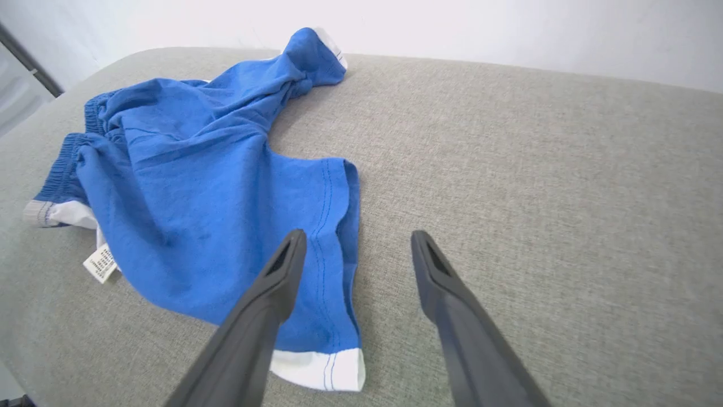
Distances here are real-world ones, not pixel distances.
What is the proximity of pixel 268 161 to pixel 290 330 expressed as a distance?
0.135 m

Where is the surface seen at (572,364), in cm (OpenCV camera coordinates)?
(10.7, 8.0, 13.4)

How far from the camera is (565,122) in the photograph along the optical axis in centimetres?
23.9

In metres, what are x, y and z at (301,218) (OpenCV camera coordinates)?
(-0.040, 0.011, 0.195)

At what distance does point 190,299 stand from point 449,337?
0.481ft

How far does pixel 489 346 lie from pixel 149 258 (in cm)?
19.5

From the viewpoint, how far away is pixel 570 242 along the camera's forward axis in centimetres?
16.9

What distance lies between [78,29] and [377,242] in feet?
4.059

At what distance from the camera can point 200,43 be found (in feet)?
2.236

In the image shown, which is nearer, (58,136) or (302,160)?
(302,160)

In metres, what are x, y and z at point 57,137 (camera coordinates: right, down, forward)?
(-0.389, -0.086, 0.344)

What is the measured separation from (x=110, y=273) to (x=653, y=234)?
378 mm

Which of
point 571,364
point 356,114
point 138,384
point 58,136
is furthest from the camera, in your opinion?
point 58,136

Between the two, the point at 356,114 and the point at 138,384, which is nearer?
the point at 138,384

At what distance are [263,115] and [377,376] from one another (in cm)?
22.4

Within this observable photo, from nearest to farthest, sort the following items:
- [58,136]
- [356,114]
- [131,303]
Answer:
[131,303] → [356,114] → [58,136]

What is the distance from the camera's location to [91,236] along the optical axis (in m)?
0.233

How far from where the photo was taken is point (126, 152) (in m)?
0.244

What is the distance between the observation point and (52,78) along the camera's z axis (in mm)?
1206

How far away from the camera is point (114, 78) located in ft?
1.462

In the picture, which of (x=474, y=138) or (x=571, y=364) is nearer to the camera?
(x=571, y=364)

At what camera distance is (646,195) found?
0.183 m

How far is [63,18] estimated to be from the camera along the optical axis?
0.809 m
